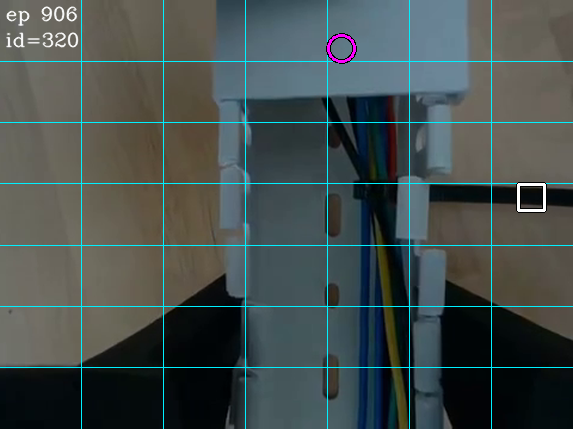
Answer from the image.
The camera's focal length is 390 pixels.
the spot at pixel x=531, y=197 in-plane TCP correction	65 mm right and 20 mm up
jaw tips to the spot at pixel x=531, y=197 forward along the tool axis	20 mm
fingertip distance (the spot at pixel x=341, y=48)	62 mm
